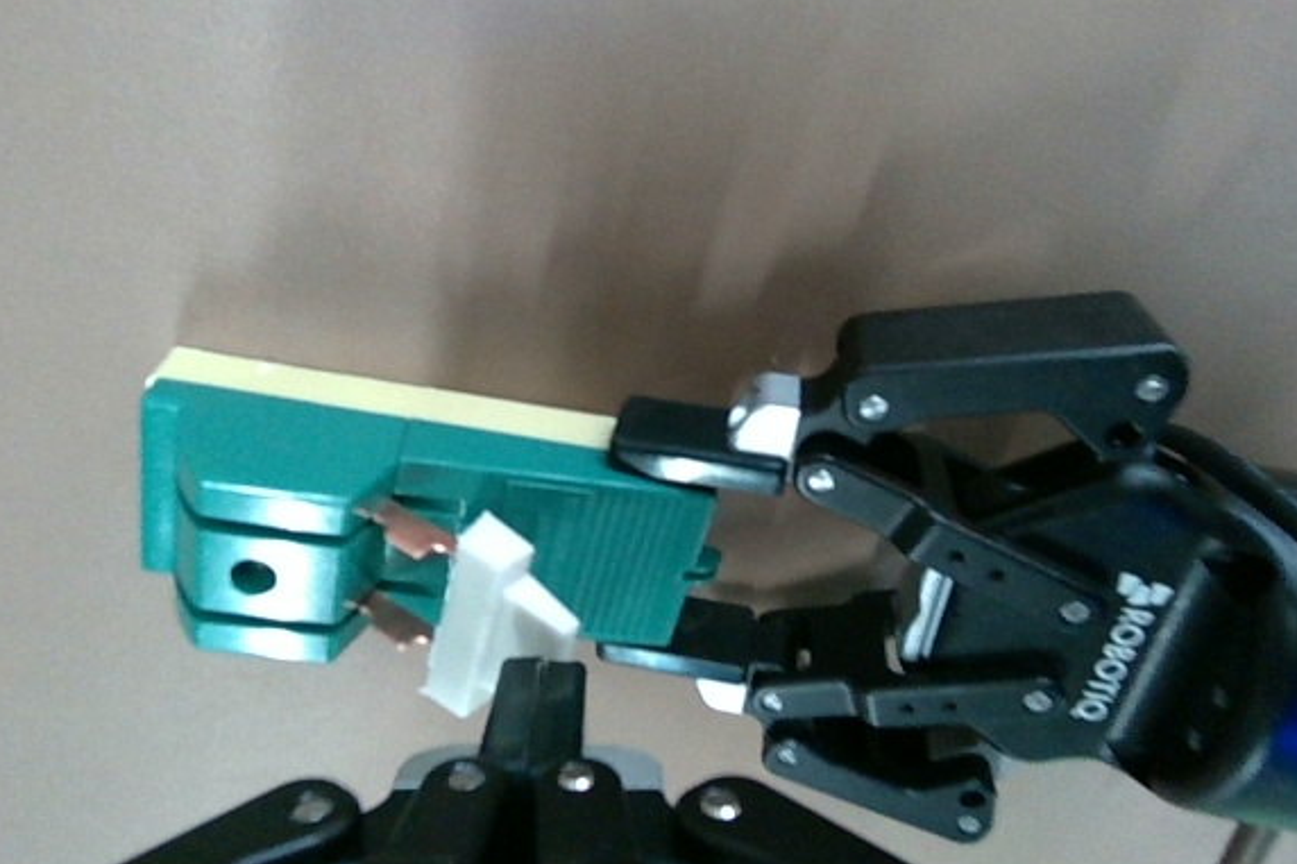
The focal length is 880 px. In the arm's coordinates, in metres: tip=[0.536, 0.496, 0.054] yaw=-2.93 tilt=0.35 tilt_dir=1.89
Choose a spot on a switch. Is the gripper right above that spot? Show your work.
Switch: at (275, 511)
Going straight down, the gripper lands at: (542, 603)
Gap right in the picture ≈ -0.047 m
Gap up in the picture ≈ 0.039 m
Picture right, in the arm's axes = (cos(yaw), sin(yaw)) = (cos(-2.93), sin(-2.93)) = (-0.978, -0.210)
Picture up, in the arm's axes = (-sin(yaw), cos(yaw)) = (0.210, -0.978)
Move = gap right × picture right + gap up × picture up = -0.047 × (-0.978, -0.210) + 0.039 × (0.210, -0.978) = (0.054, -0.028) m
Target = tip + move = (0.536, 0.496) + (0.054, -0.028) = (0.590, 0.468) m
Distance to move = √(0.054² + (-0.028)²) = 0.061 m
Lined up (within 0.02 m)? 0.061 ≥ 0.02, so no
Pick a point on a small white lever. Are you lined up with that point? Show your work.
Small white lever: at (477, 613)
Going straight down, the gripper lands at: (542, 603)
Gap right in the picture ≈ -0.010 m
Gap up in the picture ≈ 0.023 m
Picture right, in the arm's axes = (cos(yaw), sin(yaw)) = (cos(-2.93), sin(-2.93)) = (-0.978, -0.210)
Picture up, in the arm's axes = (-sin(yaw), cos(yaw)) = (0.210, -0.978)
Move = gap right × picture right + gap up × picture up = -0.010 × (-0.978, -0.210) + 0.023 × (0.210, -0.978) = (0.015, -0.020) m
Target = tip + move = (0.536, 0.496) + (0.015, -0.020) = (0.551, 0.476) m
Distance to move = √(0.015² + (-0.020)²) = 0.025 m
Lined up (within 0.02 m)? 0.025 ≥ 0.02, so no
